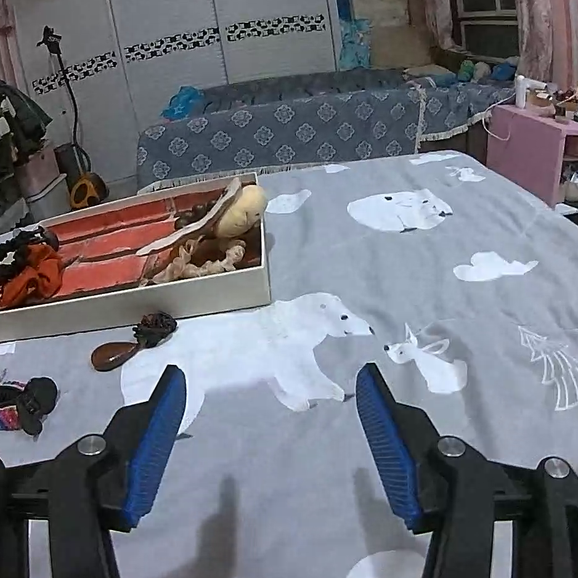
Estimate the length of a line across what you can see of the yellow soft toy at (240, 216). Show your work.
Physical size ≈ 5.6 cm
Edge pixels: (223, 239), (262, 189)
Size in pixels = √((262 − 223)² + (239 − 189)²) = 63 px
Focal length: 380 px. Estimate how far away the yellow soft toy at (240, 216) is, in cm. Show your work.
Distance = focal length × physical size / size in pixels = 380 × 5.6 / 63 = 33.8 cm
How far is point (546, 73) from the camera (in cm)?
156.1
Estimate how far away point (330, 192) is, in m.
0.449
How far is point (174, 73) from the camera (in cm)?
301.8
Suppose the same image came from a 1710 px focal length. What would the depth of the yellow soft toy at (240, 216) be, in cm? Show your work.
Distance = focal length × physical size / size in pixels = 1710 × 5.6 / 63 = 152.0 cm
